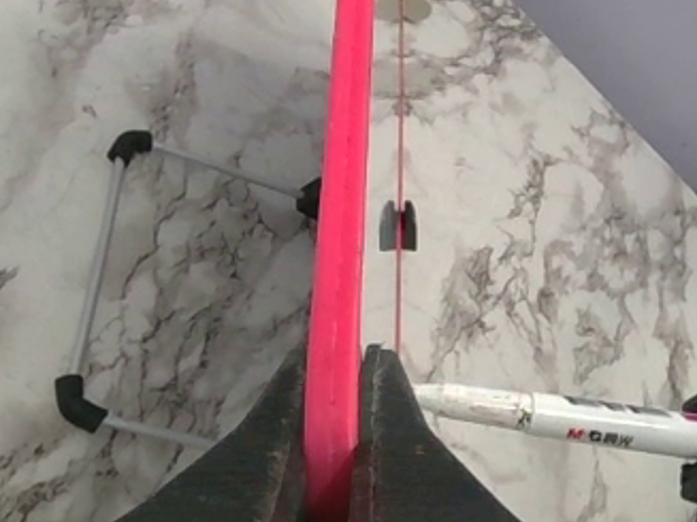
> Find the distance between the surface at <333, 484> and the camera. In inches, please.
3.5 in.
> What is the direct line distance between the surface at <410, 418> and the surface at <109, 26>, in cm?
42.6 cm.
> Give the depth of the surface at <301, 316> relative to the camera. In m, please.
0.462 m.
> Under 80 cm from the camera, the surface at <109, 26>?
Yes.
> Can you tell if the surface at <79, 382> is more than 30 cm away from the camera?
Yes.
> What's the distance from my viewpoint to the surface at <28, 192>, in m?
0.406 m.
